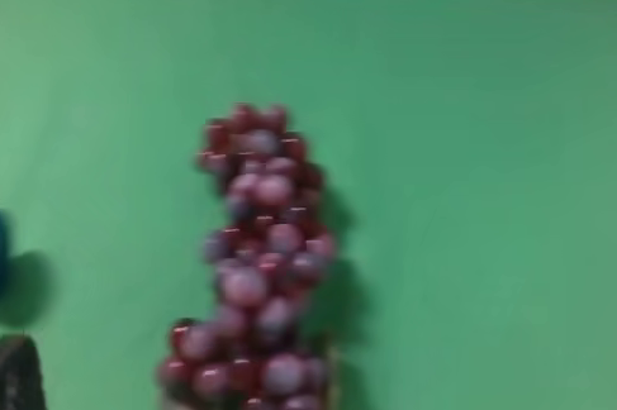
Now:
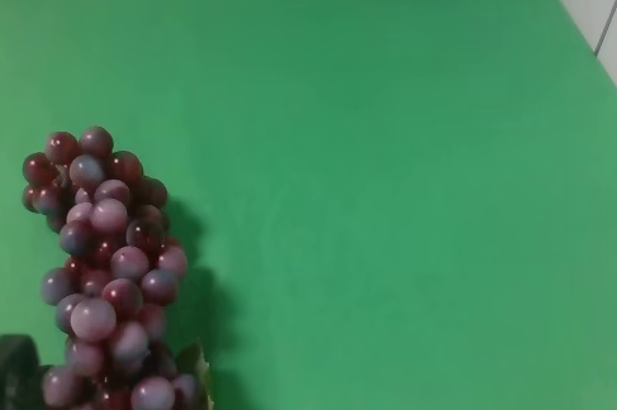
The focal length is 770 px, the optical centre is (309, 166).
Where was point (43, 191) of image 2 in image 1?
[216, 155]
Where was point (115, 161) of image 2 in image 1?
[289, 140]
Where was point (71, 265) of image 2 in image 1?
[230, 230]
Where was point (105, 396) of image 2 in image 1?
[241, 360]
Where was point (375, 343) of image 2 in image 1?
[504, 375]
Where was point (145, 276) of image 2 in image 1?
[295, 255]
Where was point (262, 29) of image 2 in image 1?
[448, 37]
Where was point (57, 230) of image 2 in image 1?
[222, 195]
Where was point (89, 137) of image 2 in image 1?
[270, 113]
